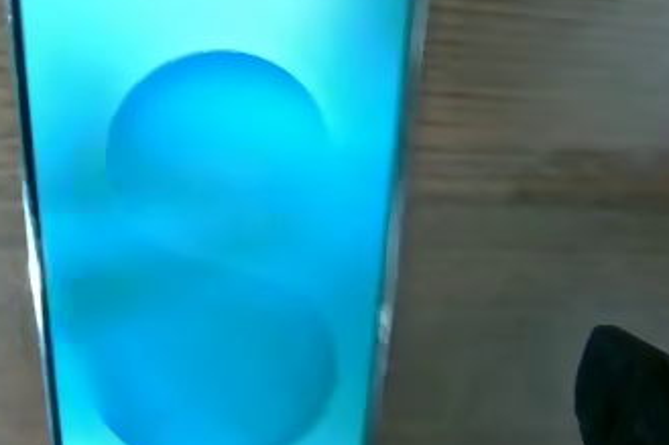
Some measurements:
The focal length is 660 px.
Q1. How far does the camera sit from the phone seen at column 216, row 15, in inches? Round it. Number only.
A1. 4

